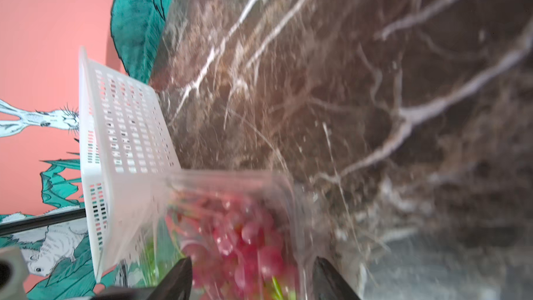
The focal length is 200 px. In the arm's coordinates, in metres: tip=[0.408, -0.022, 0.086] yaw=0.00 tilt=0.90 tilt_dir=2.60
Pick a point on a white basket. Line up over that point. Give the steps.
White basket: pixel (121, 117)
Going straight down, the gripper lands at: (323, 226)
Offset right in the picture: about -0.247 m
Offset up in the picture: about 0.088 m
Picture right, in the arm's axes = (cos(yaw), sin(yaw)) = (cos(0.00), sin(0.00)) = (1.000, 0.000)
Picture up, in the arm's axes = (-sin(yaw), cos(yaw)) = (0.000, 1.000)
Move = offset right * picture right + offset up * picture up = -0.247 * (1.000, 0.000) + 0.088 * (0.000, 1.000) = (-0.247, 0.088) m
Target = tip + move = (0.408, -0.022) + (-0.247, 0.088) = (0.161, 0.066) m
Length of the move = sqrt((-0.247)^2 + 0.088^2) = 0.262 m
Lined up to begin with (within 0.02 m)? 0.262 >= 0.02, so no
